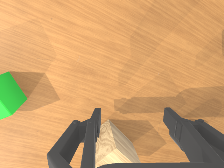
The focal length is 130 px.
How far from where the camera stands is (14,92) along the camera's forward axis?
147 mm

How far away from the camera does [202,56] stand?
0.629 feet

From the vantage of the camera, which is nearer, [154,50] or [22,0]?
[22,0]

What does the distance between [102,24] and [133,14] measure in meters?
0.04

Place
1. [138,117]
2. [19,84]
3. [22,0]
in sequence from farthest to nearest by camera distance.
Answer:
[138,117], [19,84], [22,0]

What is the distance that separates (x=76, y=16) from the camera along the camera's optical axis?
146 millimetres

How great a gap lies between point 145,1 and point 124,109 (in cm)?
14.4

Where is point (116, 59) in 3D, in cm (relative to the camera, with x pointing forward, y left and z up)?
(17.0, -0.6, 3.3)

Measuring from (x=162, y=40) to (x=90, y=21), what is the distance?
0.312 ft

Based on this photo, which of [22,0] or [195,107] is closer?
[22,0]

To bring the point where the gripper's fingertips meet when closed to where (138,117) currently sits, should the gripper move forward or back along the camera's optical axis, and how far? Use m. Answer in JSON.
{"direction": "forward", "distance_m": 0.046}

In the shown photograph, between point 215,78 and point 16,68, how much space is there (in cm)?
28.4

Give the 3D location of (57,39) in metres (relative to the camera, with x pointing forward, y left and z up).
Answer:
(0.151, 0.063, 0.051)

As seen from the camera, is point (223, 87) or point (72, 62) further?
point (223, 87)

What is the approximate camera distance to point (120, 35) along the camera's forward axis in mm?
162

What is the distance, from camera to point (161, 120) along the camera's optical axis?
219 millimetres

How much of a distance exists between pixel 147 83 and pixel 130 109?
48 mm

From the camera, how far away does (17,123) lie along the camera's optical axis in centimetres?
17.6

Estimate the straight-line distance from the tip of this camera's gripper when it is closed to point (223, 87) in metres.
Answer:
0.17

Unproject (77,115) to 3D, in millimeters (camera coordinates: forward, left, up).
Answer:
(188, 50, -45)

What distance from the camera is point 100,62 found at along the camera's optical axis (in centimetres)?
16.8

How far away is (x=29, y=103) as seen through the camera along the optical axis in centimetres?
16.9

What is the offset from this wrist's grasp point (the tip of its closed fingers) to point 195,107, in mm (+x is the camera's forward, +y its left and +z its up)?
(61, -118, -3)

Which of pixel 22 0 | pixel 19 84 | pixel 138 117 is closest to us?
pixel 22 0

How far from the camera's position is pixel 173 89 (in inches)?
7.96

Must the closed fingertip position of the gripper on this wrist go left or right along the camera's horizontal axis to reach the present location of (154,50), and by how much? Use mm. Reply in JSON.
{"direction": "right", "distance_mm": 32}

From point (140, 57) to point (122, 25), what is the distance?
1.85 inches
